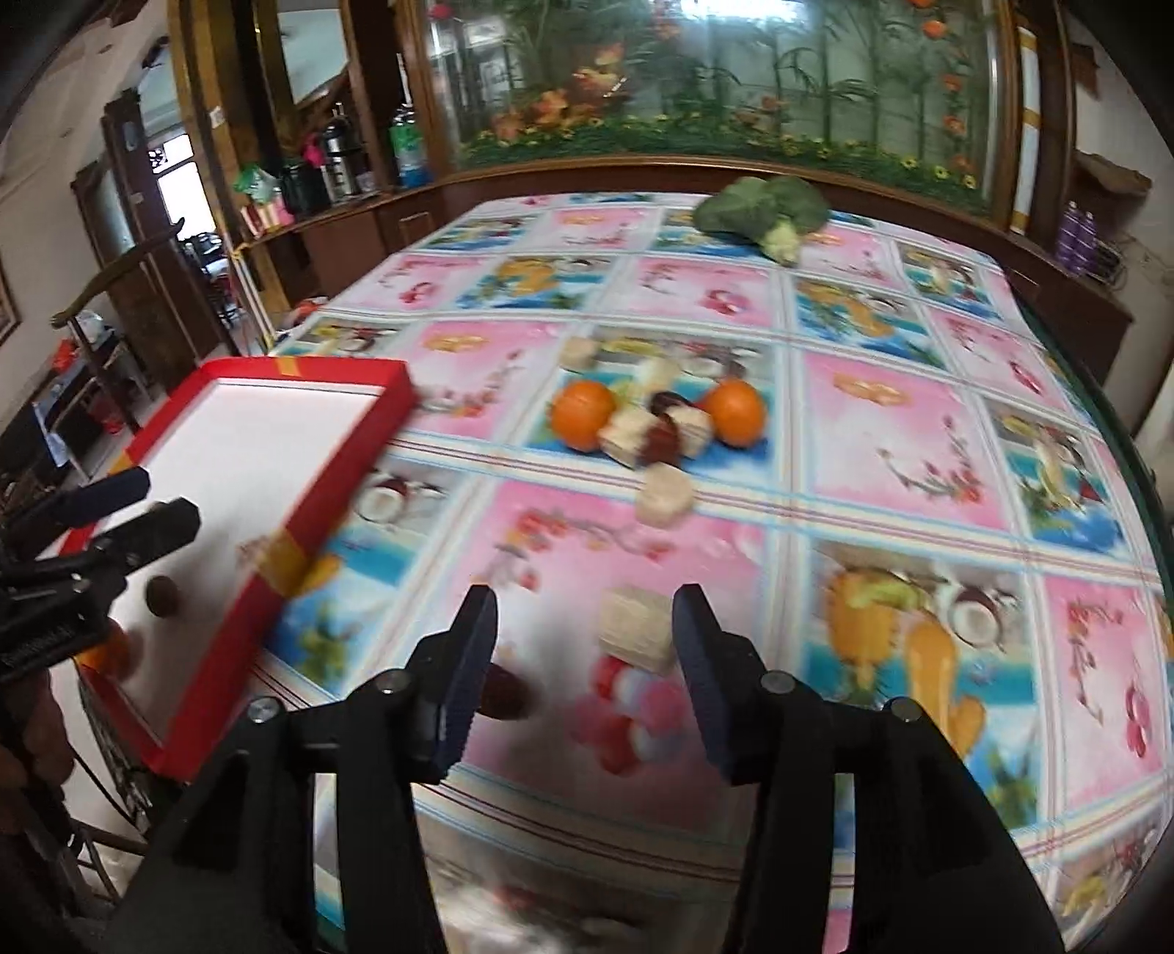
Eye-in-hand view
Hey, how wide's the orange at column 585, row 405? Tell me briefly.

The orange at column 585, row 405: about 1.1 inches.

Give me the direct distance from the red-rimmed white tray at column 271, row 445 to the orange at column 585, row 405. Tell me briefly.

Close to 8.3 inches.

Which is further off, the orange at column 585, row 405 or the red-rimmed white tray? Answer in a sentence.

The more distant is the red-rimmed white tray.

